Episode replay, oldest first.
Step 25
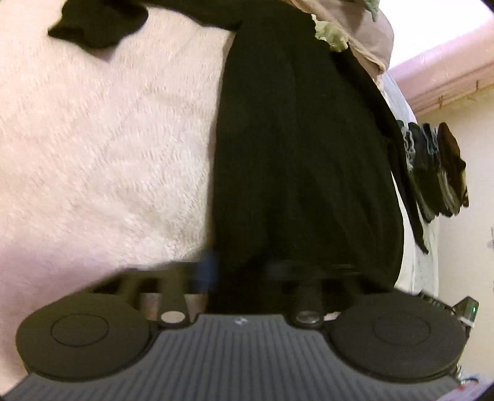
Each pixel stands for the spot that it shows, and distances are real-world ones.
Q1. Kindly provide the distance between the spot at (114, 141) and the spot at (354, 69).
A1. The distance is about 484 mm.

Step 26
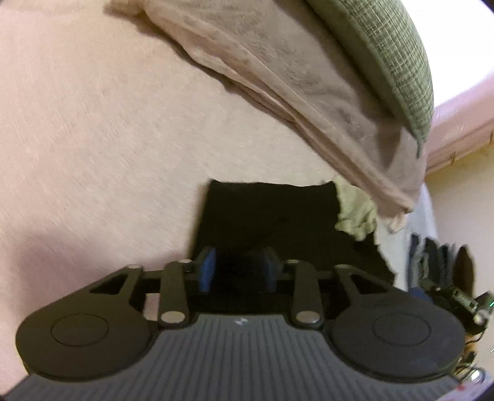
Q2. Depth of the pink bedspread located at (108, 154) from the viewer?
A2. Somewhere near 160 mm.

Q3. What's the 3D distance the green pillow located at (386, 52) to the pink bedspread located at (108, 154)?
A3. It comes to 370 mm.

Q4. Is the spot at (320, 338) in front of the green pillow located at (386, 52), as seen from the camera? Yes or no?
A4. Yes

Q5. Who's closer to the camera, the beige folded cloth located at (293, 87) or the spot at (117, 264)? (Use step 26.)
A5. The spot at (117, 264), I think.

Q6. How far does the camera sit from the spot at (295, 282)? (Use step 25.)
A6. Around 84 mm.

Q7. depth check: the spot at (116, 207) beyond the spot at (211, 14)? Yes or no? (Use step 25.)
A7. No

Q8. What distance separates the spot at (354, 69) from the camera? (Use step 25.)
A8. Approximately 396 mm.

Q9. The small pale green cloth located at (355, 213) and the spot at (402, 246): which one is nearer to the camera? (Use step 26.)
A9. That's the small pale green cloth located at (355, 213).

